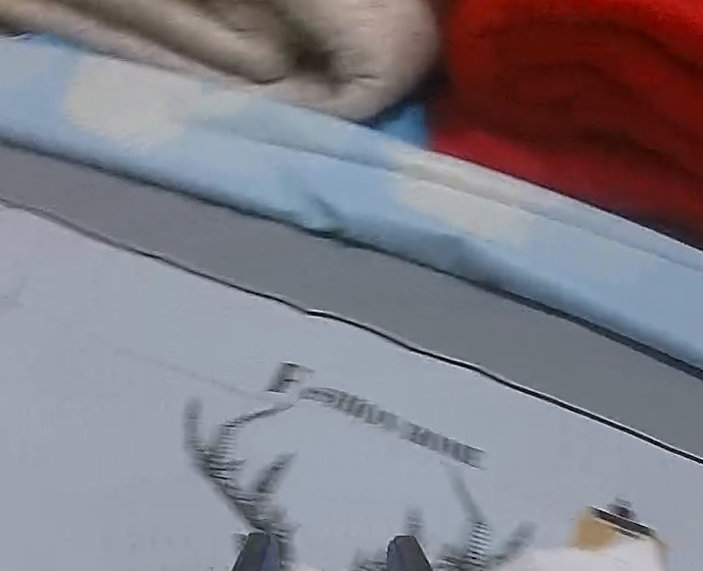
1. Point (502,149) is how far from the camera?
667 millimetres
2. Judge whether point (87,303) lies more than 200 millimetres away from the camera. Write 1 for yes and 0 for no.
1
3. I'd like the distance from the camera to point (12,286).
404 millimetres
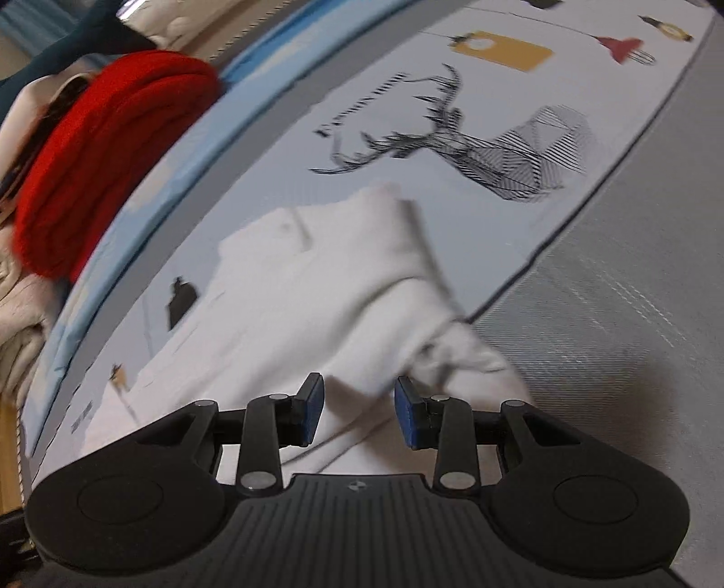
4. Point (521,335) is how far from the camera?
176 millimetres
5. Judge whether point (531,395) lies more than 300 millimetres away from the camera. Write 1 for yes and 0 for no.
0
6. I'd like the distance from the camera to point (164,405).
299 millimetres
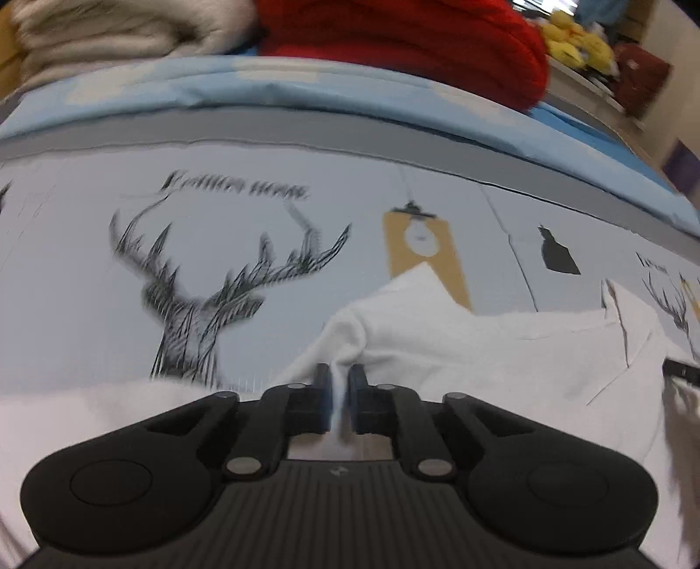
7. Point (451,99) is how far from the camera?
430 millimetres
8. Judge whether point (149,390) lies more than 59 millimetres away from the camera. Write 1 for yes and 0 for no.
1
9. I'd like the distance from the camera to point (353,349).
160 millimetres
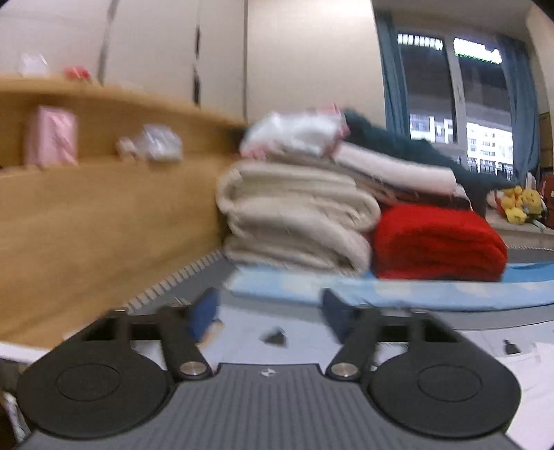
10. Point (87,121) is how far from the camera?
505 millimetres
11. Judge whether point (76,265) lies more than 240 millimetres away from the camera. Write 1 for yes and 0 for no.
1
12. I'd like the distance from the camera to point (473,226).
701 millimetres
